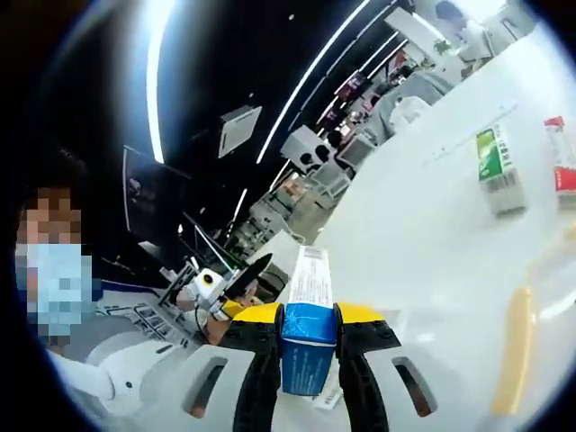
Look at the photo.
Report the depth value at pixel <420, 92>. Give it in inches.
30.4 inches
How far would I have to move to get from pixel <342, 175> to pixel <342, 343> in a straight line (inches)?
111.9 inches
Given pixel <342, 343> and pixel <342, 175>, return the one closer to the camera.
pixel <342, 343>
Can you tell how far pixel <436, 283> is from the camera (inches)?
6.6 inches
Pixel <274, 327> is how far from the camera (inches)?
3.1 inches
